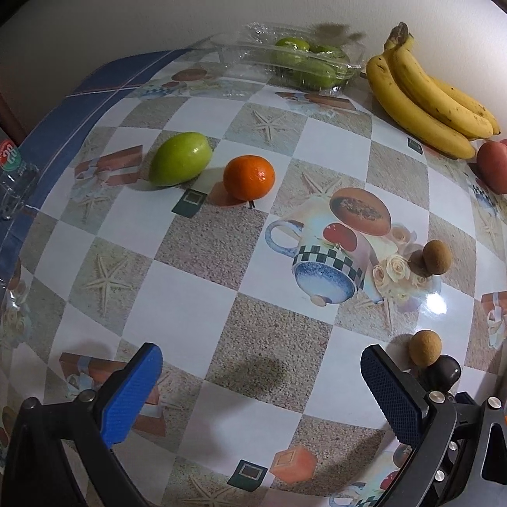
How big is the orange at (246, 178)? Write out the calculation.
Real span ≈ 3.5 cm
Edges: (223, 178), (275, 178)
Apparent span = 275 - 223 = 52 px
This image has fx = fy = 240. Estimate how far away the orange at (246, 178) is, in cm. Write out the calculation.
Distance = focal length · real span / apparent span = 240 · 3.5 / 52 = 16.2 cm
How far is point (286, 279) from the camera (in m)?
0.158
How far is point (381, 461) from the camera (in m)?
0.119
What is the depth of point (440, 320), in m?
0.148
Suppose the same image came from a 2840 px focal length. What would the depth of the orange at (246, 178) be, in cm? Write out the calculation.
Distance = focal length · real span / apparent span = 2840 · 3.5 / 52 = 191.2 cm
